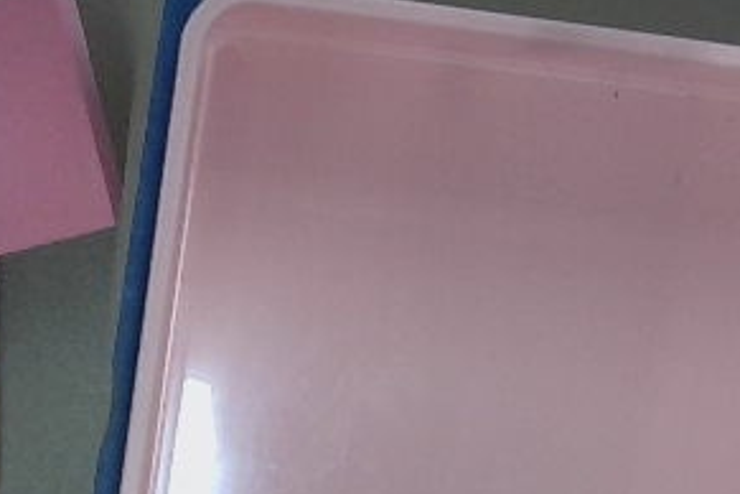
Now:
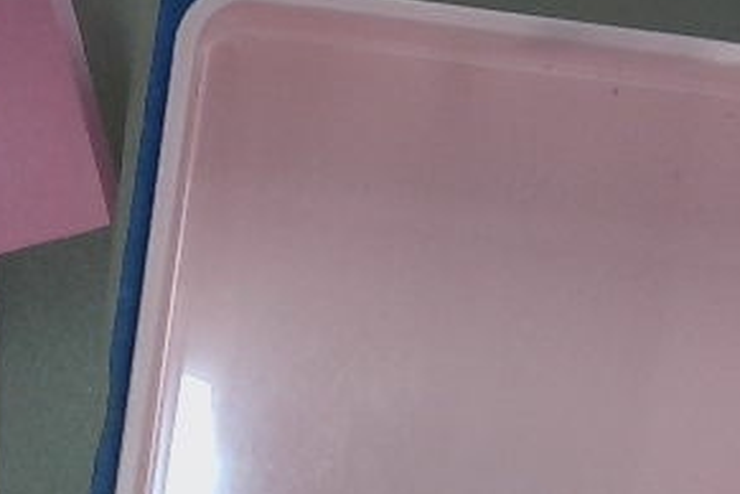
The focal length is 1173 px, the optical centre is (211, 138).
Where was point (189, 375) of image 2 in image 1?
[191, 376]
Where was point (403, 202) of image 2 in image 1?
[405, 204]
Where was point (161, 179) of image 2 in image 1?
[165, 180]
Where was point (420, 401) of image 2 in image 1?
[422, 401]
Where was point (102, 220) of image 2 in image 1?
[107, 221]
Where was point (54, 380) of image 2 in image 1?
[58, 381]
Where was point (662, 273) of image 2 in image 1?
[663, 275]
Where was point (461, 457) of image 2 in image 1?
[462, 457]
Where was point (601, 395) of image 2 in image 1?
[602, 397]
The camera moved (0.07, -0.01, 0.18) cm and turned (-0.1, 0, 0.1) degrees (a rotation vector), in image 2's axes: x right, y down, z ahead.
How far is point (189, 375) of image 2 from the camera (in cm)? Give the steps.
Same point in image 1: (191, 376)
Lens distortion: small
Corrected for the turn = (191, 376) rotated by (0.1, 0, -0.1) degrees = (191, 374)
Disparity in x = 191 - 189 = 2 px, too small to triangulate
Depth by eye ≈ 34.6 cm
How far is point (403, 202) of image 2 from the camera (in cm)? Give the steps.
Same point in image 1: (405, 204)
Lens distortion: small
Corrected for the turn = (405, 204) rotated by (0.1, 0, -0.1) degrees = (405, 202)
Disparity in x = 405 - 403 = 2 px, too small to triangulate
Depth by eye ≈ 34.3 cm
